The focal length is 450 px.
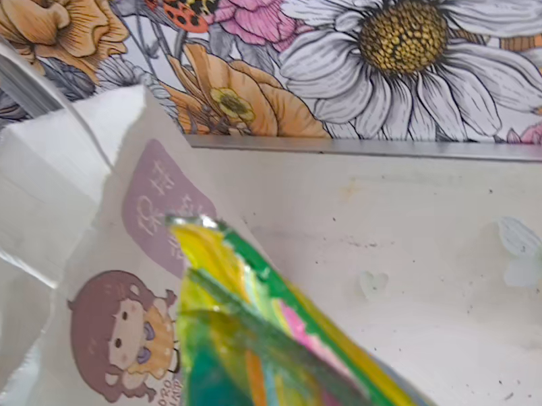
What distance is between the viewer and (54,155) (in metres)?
0.39

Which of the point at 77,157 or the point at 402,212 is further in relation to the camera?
the point at 402,212

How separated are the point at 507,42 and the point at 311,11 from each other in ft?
0.69

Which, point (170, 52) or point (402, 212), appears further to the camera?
point (170, 52)

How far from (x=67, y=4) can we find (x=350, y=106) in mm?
381

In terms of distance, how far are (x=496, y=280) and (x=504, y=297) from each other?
0.066 ft

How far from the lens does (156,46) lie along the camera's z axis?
685 mm

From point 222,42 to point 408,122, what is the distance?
9.79 inches

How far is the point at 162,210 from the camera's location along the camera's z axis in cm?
34.1

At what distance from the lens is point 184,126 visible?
81.4 cm

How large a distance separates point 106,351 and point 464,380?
29.7 cm

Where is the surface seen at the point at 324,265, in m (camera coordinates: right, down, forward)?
(0.064, 0.071, 0.526)

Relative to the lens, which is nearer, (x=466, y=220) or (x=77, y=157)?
(x=77, y=157)

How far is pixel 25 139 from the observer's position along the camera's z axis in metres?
0.38

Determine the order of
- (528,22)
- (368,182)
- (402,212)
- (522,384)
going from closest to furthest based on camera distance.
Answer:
(522,384) < (528,22) < (402,212) < (368,182)

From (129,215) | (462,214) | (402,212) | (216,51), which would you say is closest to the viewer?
(129,215)

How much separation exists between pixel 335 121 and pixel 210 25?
0.598ft

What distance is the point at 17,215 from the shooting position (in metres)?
0.39

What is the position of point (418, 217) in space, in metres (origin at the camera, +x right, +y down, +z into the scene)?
(0.172, 0.016, 0.506)

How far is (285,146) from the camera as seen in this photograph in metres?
0.68

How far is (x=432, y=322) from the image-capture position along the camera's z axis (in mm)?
425

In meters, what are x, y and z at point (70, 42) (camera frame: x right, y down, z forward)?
(-0.266, -0.202, 0.764)

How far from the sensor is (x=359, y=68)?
55.1 cm
